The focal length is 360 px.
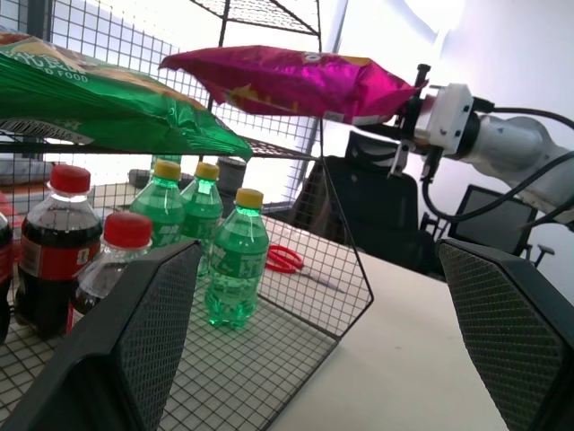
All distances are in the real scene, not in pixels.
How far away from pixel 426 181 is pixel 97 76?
0.290 m

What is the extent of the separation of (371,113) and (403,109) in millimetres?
56

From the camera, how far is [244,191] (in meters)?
0.369

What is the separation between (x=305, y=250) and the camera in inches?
27.55

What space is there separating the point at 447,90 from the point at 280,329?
312 mm

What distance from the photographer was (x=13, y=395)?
0.260m

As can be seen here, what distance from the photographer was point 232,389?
319 millimetres

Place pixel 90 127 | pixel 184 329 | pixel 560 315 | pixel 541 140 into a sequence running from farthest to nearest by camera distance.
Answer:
pixel 541 140
pixel 90 127
pixel 184 329
pixel 560 315

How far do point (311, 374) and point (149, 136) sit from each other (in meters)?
0.290

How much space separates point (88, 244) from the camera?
0.302m

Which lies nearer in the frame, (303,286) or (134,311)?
(134,311)

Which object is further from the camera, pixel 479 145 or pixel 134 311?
pixel 479 145

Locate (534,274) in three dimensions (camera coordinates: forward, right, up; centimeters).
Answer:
(7.2, 5.2, -1.1)

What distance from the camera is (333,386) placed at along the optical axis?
1.161ft

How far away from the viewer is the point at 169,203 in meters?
0.381

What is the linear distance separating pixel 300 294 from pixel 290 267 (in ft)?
0.269

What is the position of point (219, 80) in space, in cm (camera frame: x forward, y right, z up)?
(28.5, -5.3, 11.4)

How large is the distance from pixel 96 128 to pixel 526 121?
375mm

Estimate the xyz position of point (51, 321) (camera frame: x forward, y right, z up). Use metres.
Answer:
(0.315, -0.211, -0.091)

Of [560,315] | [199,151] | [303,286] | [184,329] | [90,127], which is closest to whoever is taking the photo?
[560,315]

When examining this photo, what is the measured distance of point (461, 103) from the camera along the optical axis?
0.290 metres

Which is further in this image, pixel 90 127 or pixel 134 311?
pixel 90 127

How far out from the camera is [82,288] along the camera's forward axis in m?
0.229
